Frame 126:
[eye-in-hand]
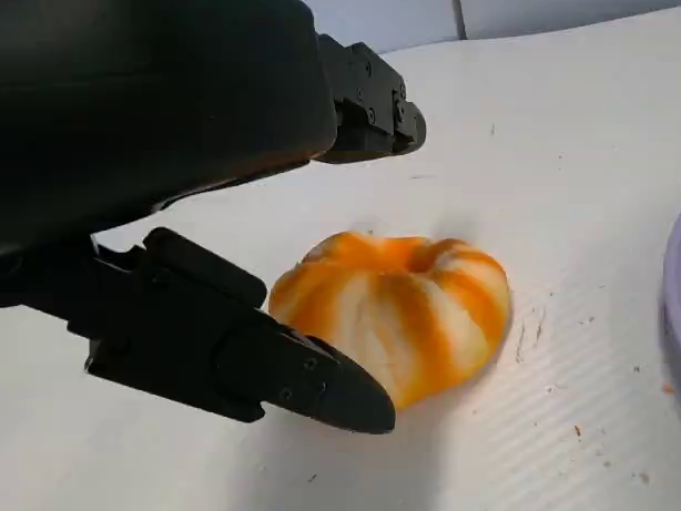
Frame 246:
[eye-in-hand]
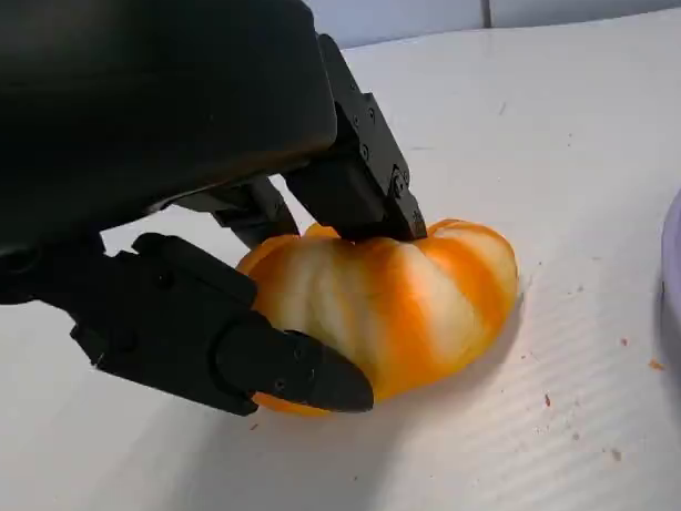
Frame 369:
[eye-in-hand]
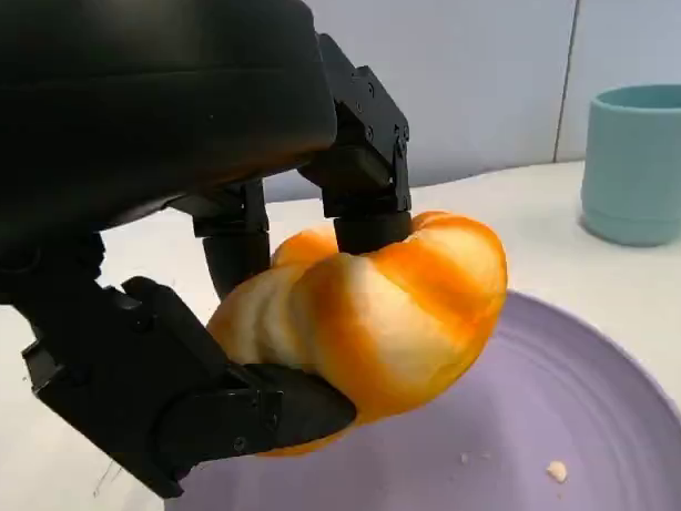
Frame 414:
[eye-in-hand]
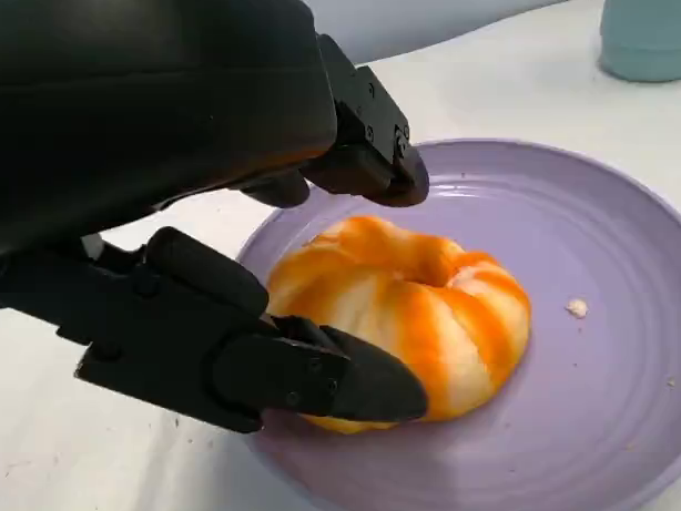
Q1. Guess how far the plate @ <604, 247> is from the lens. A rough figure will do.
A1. 0.20 metres

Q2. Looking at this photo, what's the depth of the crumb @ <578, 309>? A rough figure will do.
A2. 0.18 metres

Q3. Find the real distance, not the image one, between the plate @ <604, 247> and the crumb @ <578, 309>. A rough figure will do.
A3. 0.03 metres

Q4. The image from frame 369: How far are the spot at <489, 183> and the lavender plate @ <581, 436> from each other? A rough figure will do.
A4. 0.30 metres

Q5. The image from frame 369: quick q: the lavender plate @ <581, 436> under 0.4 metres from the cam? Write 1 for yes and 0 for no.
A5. 1

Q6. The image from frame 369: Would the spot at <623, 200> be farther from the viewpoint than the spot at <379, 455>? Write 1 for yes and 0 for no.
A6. 1

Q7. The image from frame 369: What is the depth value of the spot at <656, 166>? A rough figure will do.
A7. 0.27 metres

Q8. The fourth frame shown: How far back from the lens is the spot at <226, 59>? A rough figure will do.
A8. 0.07 metres

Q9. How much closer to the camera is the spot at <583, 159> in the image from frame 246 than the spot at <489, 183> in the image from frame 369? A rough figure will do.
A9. 0.21 metres

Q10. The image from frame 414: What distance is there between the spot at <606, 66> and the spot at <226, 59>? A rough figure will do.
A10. 0.34 metres

